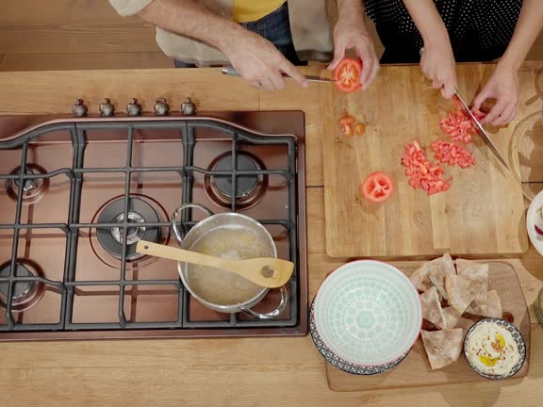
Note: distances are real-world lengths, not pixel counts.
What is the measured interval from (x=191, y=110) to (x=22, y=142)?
0.40 metres

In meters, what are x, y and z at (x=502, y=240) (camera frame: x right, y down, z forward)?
(0.52, 0.08, 1.14)

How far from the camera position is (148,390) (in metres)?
1.09

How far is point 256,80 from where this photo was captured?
1220 millimetres

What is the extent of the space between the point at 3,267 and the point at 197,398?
0.53 meters

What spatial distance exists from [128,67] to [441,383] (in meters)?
1.91

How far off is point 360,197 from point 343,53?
385 millimetres

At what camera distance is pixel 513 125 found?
1219 mm

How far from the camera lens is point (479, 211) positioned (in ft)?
3.80

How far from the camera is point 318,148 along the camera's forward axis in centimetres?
122

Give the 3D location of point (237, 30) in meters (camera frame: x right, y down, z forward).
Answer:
(-0.08, -0.41, 1.23)

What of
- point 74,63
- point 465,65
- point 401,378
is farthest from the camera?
point 74,63

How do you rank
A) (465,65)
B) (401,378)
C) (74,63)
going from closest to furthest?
(401,378) < (465,65) < (74,63)

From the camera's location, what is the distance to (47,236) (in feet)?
3.87

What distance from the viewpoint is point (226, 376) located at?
1.09m

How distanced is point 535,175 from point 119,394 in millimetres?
1058

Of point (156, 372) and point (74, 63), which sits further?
point (74, 63)

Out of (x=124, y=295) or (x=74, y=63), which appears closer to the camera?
(x=124, y=295)

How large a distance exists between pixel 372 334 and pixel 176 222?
47cm

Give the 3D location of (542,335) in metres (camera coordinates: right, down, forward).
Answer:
(0.58, 0.29, 1.09)

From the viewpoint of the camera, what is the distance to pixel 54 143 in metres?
1.24

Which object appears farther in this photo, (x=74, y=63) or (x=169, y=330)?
(x=74, y=63)

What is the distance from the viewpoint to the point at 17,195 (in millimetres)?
1209
